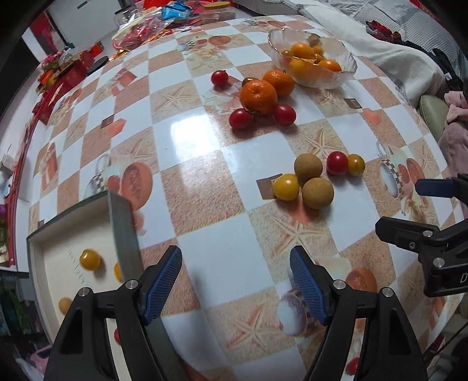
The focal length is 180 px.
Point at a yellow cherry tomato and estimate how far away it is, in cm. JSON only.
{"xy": [286, 184], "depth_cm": 13.6}
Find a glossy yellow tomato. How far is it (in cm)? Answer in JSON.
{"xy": [90, 259], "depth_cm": 12.2}
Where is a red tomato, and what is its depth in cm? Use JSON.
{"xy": [337, 160], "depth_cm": 13.9}
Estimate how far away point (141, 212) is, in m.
0.15
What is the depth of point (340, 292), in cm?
6.6
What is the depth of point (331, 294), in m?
0.07
